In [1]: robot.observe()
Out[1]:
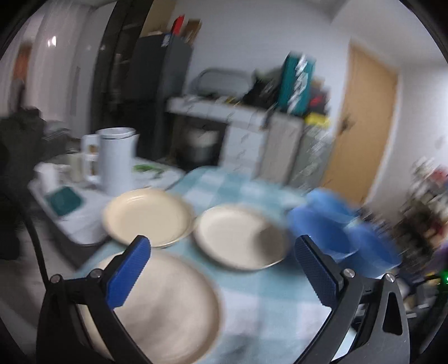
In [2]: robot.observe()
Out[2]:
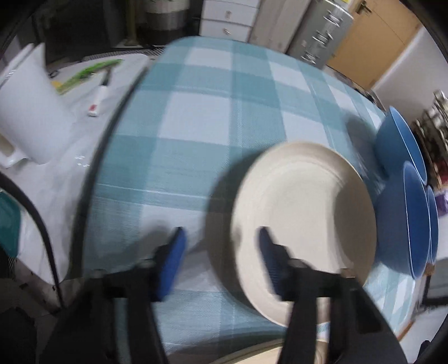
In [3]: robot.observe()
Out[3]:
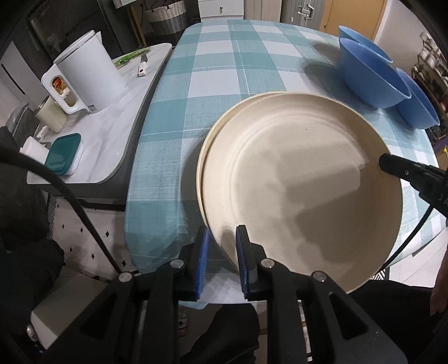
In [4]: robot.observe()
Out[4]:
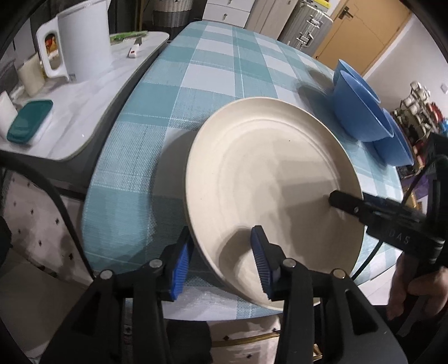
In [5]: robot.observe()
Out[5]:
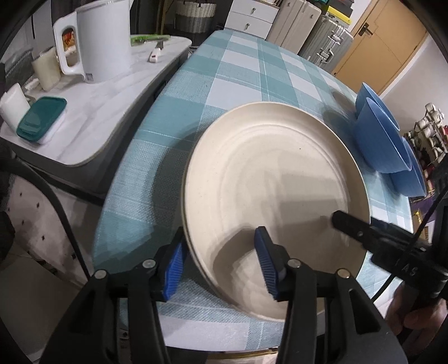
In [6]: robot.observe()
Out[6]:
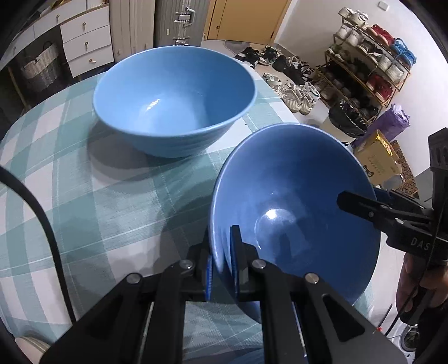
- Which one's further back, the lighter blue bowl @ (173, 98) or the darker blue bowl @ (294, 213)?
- the lighter blue bowl
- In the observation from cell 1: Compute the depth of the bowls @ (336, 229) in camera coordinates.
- Looks like 13.4in.
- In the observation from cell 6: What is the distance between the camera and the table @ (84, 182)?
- Estimated at 6.4in.
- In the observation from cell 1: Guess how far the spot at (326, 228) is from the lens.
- It's about 14.2in away.
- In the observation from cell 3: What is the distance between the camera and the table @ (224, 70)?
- It's 9.6in away.
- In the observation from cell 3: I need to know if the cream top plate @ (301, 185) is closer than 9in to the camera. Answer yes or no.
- yes
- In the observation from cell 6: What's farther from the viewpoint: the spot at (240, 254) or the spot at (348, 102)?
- I think the spot at (348, 102).
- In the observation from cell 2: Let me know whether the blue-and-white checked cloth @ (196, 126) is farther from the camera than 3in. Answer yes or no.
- yes
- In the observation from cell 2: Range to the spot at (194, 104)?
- 7.6in.
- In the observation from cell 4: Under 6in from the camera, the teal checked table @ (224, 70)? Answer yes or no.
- no
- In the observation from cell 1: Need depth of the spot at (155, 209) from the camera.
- Somewhere near 15.1in.
